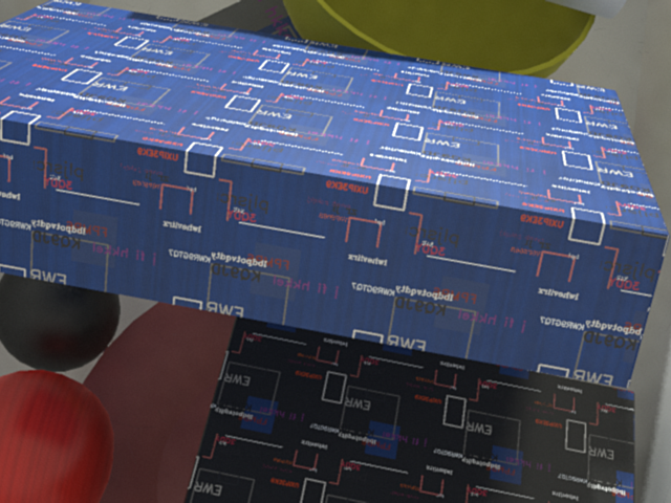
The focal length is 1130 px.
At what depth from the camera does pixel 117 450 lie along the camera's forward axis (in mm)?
593

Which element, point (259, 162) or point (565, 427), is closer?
point (259, 162)

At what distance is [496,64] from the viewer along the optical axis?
65.2cm

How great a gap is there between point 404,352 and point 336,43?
156 millimetres

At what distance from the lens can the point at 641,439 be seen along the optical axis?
0.58 metres

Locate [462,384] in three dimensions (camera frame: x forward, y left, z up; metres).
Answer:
(0.544, -0.061, -0.064)

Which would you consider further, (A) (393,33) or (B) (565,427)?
(A) (393,33)

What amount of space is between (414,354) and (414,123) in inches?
5.89

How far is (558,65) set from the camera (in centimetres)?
58.4

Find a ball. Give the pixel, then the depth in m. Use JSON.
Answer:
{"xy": [53, 322], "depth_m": 0.571}

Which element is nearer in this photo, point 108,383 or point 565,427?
point 565,427

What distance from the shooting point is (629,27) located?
30.69 inches

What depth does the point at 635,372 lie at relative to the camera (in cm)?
62.3

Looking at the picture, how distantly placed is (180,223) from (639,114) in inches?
17.63

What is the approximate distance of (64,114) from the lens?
1.287ft

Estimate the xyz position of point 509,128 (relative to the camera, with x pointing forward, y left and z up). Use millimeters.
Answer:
(452, -69, 49)

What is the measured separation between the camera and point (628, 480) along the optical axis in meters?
0.52

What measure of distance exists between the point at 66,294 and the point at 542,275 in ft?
0.94
